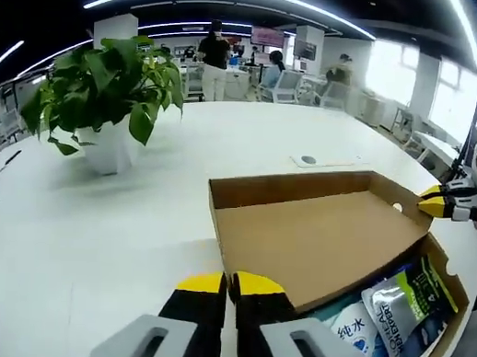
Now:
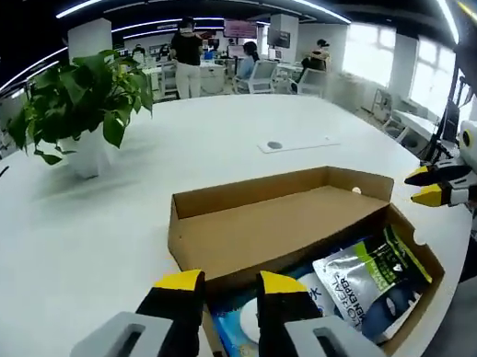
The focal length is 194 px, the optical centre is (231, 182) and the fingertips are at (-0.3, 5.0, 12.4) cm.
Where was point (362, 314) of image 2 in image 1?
[401, 344]
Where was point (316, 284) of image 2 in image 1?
[360, 315]
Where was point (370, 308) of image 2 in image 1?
[408, 339]
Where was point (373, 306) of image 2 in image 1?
[410, 337]
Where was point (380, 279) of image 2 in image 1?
[417, 309]
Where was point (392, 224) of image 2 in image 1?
[429, 253]
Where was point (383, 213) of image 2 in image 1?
[422, 242]
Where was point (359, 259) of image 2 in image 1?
[401, 289]
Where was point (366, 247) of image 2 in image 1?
[406, 276]
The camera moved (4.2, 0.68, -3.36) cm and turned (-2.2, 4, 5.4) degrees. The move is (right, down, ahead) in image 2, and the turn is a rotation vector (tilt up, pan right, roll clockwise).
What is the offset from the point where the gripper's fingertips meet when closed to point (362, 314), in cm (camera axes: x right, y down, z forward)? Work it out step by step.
In image 1: (401, 344)
Lens distortion: too large to triangulate
Depth by eye ≈ 12.8 cm
Right of the camera ≈ 13.3 cm
Down from the camera ≈ 13.3 cm
From the fingertips = (right, down, depth) − fingertips = (13.3, 13.3, 12.8) − (-0.3, 5.0, 12.4) = (13.6, 8.3, 0.4) cm
Is that point where the fingertips would close? no
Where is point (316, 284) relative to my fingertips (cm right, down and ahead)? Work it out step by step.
In image 1: (360, 315)
Lens distortion: too large to triangulate
Depth by eye ≈ 17.9 cm
Right of the camera ≈ 9.5 cm
Down from the camera ≈ 11.4 cm
From the fingertips = (right, down, depth) − fingertips = (9.5, 11.4, 17.9) − (-0.3, 5.0, 12.4) = (9.8, 6.4, 5.5) cm
Is that point where the fingertips would close? no
